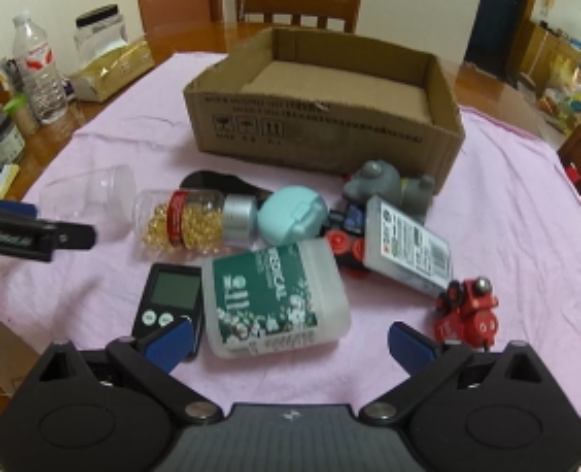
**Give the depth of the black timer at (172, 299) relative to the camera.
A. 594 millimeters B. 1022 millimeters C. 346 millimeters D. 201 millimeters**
D. 201 millimeters

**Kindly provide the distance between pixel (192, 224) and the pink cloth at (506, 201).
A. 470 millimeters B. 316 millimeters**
B. 316 millimeters

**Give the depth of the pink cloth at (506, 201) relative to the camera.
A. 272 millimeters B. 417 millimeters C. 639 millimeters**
A. 272 millimeters

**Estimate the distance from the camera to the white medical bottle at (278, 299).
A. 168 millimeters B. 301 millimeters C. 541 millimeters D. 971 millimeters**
A. 168 millimeters

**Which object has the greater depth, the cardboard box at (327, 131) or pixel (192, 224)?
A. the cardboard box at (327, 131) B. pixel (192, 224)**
A. the cardboard box at (327, 131)

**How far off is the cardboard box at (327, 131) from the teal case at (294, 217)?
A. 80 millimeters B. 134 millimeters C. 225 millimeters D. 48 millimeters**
A. 80 millimeters

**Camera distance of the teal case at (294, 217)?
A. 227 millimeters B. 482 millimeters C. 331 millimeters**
A. 227 millimeters

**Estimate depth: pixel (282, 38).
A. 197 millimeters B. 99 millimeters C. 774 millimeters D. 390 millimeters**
D. 390 millimeters

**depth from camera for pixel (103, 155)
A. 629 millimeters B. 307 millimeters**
B. 307 millimeters

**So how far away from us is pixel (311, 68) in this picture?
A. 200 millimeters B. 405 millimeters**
B. 405 millimeters

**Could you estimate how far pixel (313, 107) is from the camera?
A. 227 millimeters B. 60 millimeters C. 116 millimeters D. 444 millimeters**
A. 227 millimeters

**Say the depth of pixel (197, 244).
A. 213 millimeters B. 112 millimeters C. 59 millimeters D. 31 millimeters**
A. 213 millimeters

